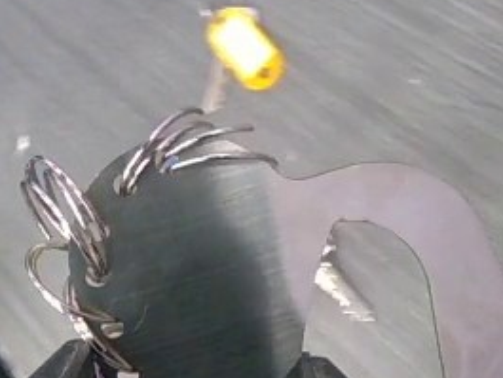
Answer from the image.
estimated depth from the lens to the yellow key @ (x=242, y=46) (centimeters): 35
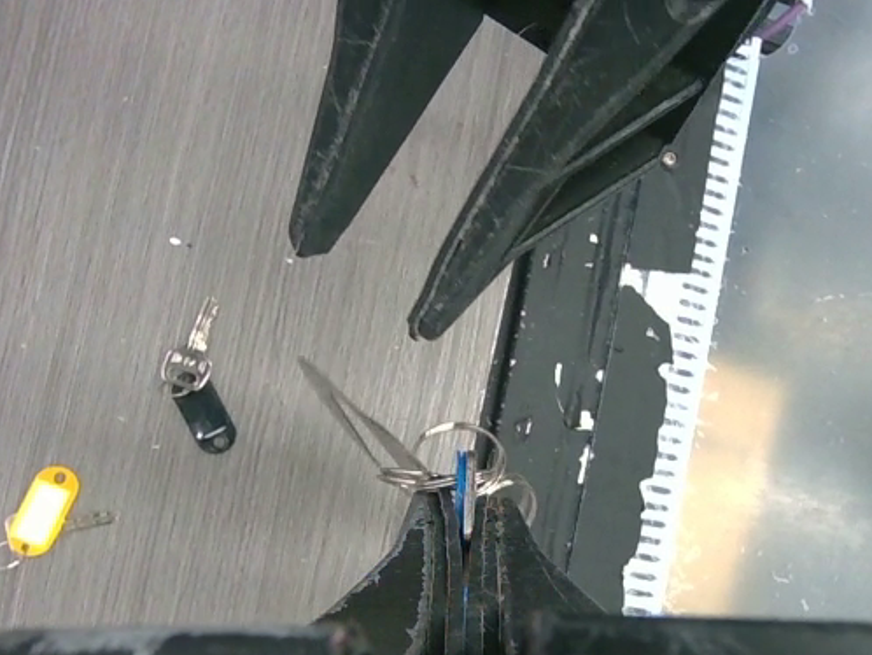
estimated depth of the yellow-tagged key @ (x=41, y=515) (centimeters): 36
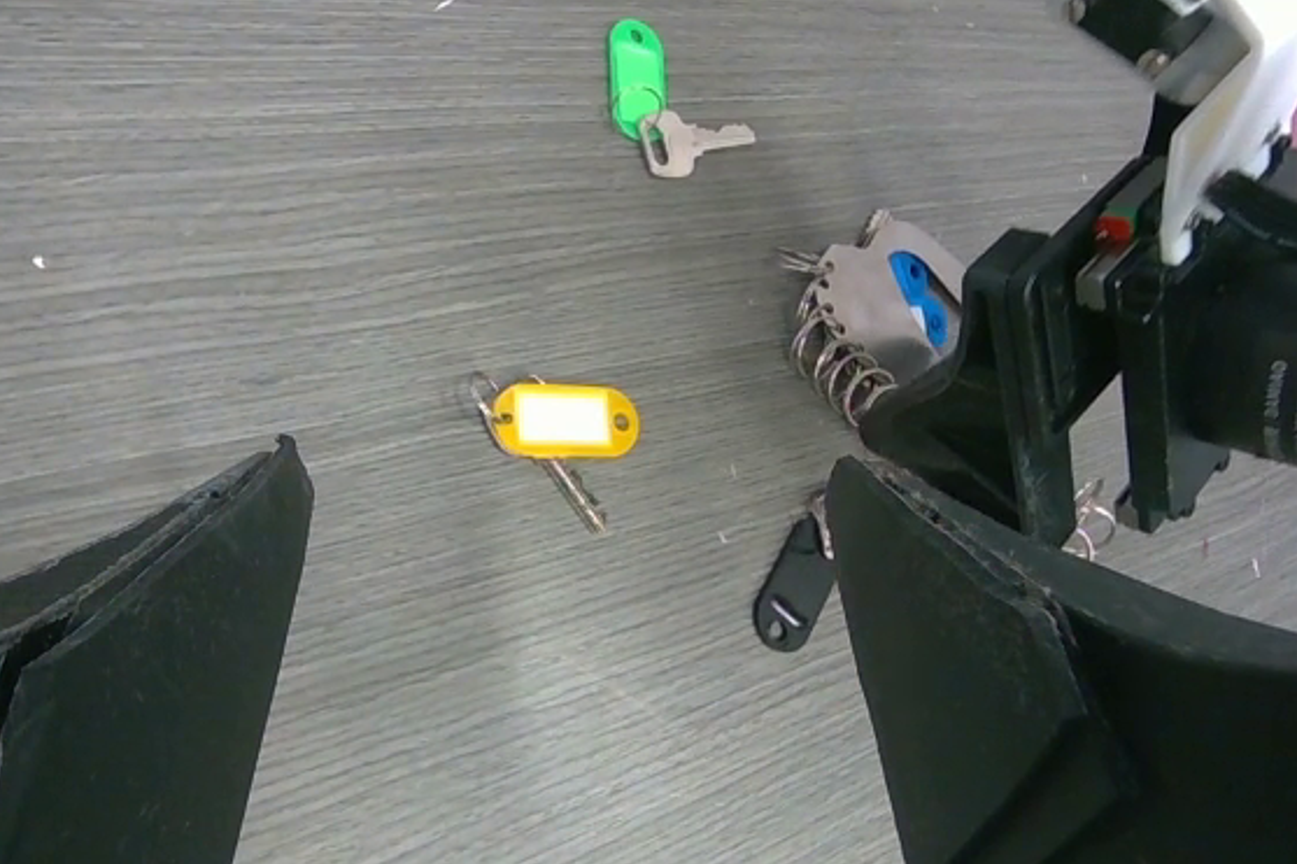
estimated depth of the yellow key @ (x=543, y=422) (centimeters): 27
